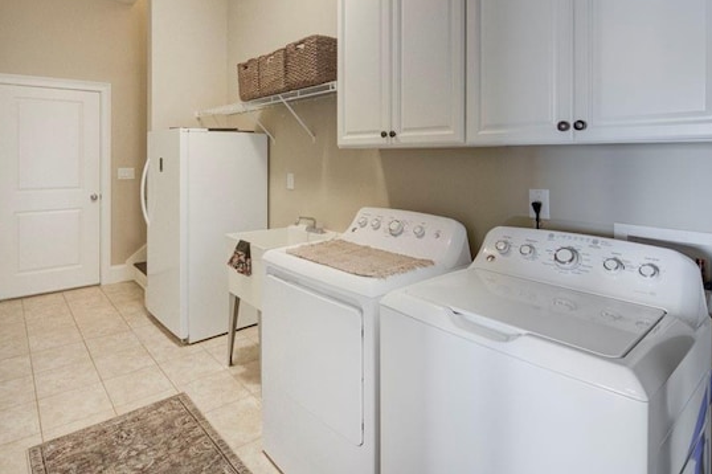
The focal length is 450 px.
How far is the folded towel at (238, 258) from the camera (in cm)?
264.6
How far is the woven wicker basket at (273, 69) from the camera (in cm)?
281.2
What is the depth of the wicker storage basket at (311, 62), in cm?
248.8
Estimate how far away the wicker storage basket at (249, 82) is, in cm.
307.0
